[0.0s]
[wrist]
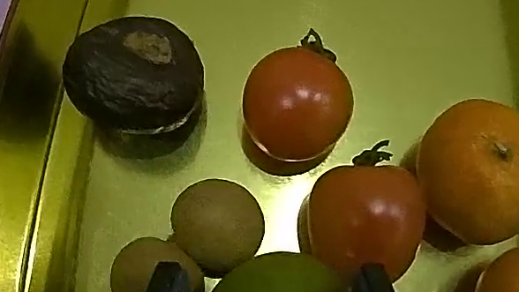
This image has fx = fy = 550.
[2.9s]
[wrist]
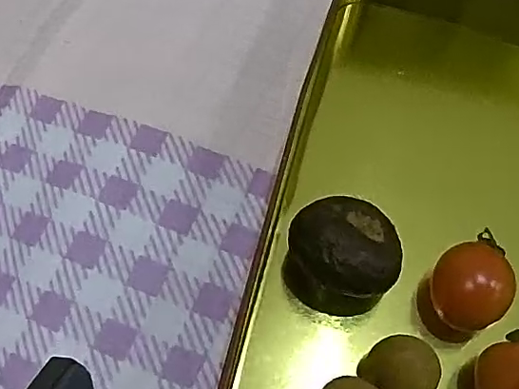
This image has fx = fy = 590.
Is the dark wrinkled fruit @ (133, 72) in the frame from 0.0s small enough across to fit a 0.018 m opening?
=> No.
